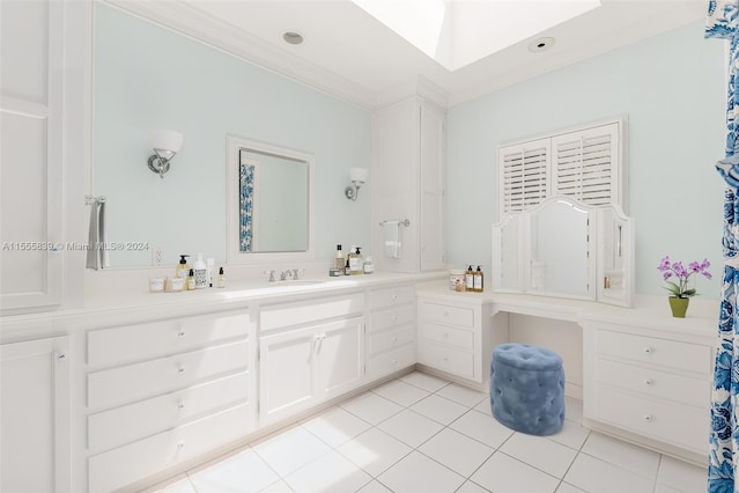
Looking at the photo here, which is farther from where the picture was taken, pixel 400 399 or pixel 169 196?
pixel 400 399

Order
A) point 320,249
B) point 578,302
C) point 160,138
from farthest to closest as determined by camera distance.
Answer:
point 320,249, point 578,302, point 160,138

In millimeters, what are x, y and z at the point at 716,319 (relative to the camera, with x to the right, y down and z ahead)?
(2025, 429, 1823)

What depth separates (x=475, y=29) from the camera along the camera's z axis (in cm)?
277

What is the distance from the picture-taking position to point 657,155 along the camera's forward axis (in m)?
2.26

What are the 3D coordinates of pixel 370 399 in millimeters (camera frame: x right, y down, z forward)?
(8, 1241, 2531)

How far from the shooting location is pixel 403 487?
1609 mm

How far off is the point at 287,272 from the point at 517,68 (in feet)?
9.26

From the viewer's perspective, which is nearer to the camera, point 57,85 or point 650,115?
point 57,85

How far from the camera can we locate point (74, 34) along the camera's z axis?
4.58 feet

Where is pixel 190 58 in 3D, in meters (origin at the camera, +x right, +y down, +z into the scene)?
(-1.28, -1.34, 2.23)

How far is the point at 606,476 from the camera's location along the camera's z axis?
168 centimetres

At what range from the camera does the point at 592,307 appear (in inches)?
87.5

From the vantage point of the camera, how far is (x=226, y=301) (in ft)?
5.94

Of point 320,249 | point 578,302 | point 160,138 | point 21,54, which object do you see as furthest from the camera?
point 320,249

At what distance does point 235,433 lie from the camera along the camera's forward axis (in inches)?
72.8

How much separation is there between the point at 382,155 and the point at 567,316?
232 cm

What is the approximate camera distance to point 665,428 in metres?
1.78

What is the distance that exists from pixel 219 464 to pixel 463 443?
146 cm

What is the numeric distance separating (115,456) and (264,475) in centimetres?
71

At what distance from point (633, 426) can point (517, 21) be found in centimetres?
298

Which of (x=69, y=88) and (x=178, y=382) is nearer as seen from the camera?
(x=69, y=88)

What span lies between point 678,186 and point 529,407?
6.07ft
